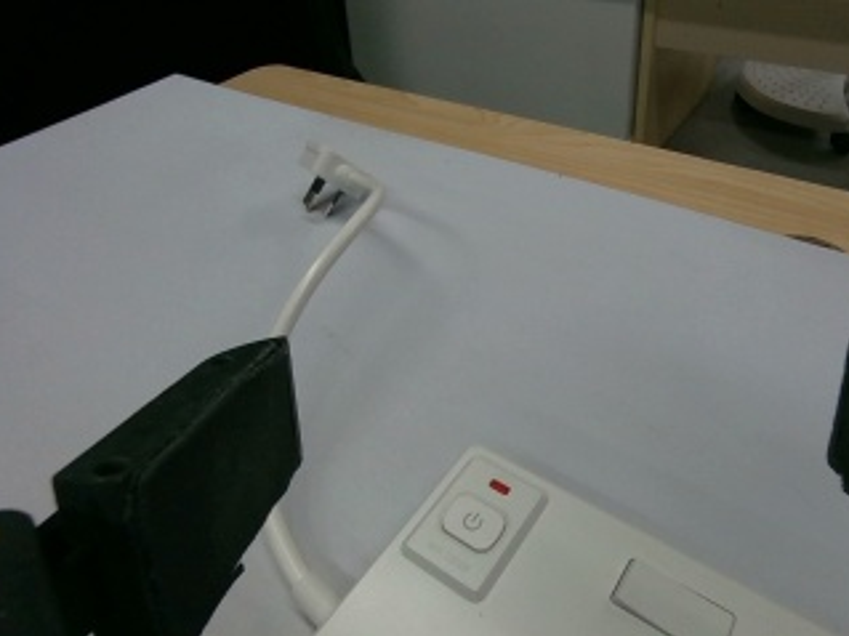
[INFO] the power button at (472, 520) physical width: 2 centimeters
